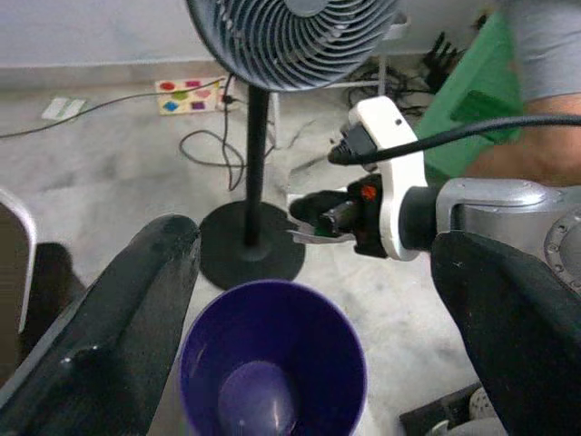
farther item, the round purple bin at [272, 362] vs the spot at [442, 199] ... round purple bin at [272, 362]
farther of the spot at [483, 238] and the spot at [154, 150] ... spot at [154, 150]
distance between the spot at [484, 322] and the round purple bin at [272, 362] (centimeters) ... 75.8
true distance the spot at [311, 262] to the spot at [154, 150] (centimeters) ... 56.4
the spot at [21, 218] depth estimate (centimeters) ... 32.8
